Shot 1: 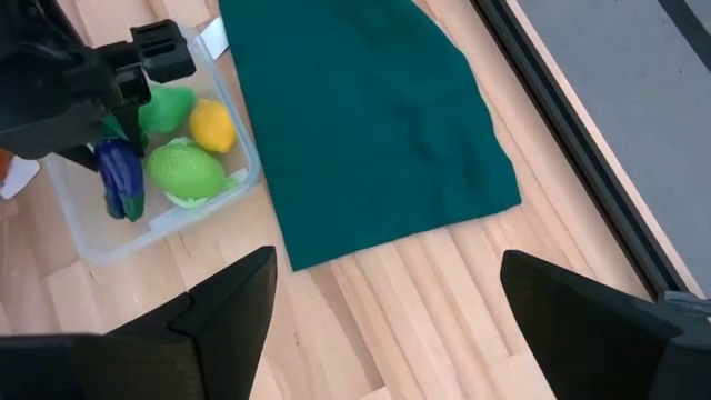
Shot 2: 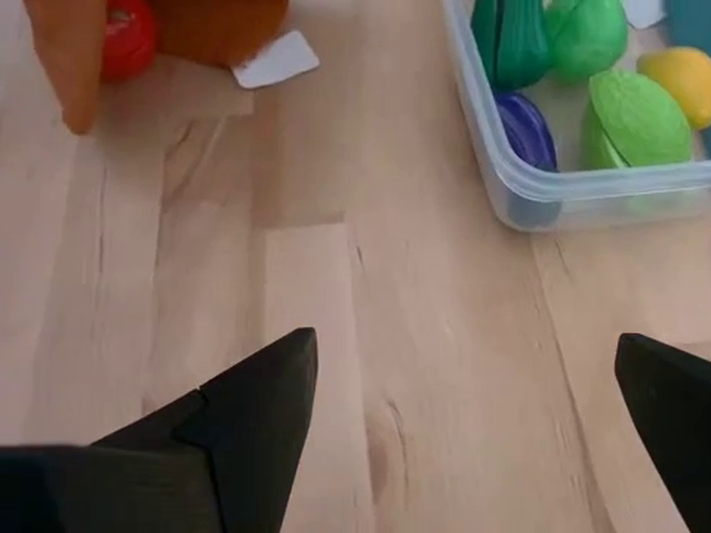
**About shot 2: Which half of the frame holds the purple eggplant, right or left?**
right

